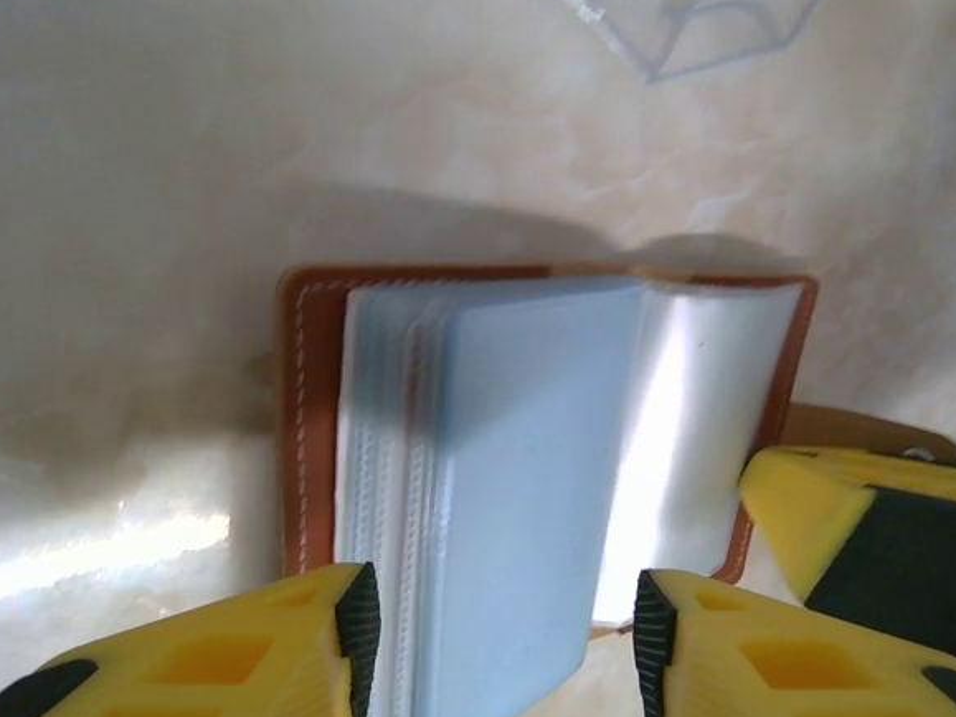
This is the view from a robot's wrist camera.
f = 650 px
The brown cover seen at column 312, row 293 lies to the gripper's left.
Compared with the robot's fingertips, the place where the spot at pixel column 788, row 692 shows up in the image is lower.
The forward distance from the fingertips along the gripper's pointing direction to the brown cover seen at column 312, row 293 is 4 centimeters.
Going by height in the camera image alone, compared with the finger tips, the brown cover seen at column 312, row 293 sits higher.
